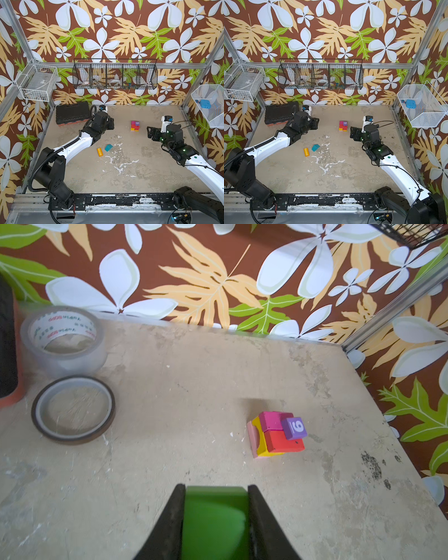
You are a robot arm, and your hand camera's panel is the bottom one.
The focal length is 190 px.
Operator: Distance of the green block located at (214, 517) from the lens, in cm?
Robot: Around 8.4 centimetres.
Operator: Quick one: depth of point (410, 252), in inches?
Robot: It's about 17.4 inches away.
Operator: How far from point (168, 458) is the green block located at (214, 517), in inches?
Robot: The distance is about 8.3 inches.
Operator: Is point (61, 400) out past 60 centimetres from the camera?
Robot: no
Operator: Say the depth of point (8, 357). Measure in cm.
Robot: Point (8, 357) sits about 20.9 centimetres away.
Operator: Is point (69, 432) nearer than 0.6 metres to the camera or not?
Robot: yes
